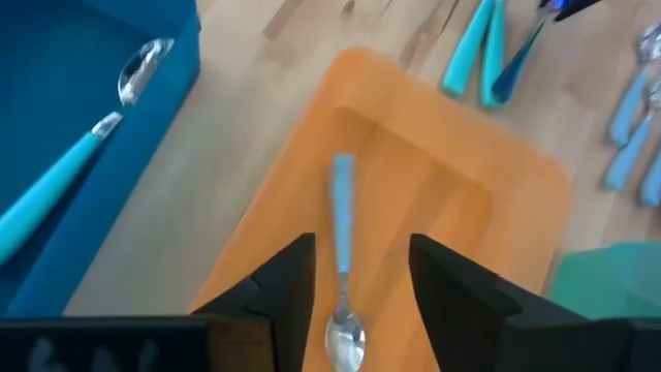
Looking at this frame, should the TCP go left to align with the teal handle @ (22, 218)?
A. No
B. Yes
B.

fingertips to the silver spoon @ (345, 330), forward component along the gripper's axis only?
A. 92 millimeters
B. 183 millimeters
A.

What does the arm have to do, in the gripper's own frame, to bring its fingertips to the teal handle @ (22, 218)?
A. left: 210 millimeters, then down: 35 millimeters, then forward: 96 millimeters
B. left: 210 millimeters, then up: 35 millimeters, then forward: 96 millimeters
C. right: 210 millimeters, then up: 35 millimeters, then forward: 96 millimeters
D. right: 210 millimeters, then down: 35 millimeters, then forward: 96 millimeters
A.

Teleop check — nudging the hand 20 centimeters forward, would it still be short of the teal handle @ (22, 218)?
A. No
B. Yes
A.

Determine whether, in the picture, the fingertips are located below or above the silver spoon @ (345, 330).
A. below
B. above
B.

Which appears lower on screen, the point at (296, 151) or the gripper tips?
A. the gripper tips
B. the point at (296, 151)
A.

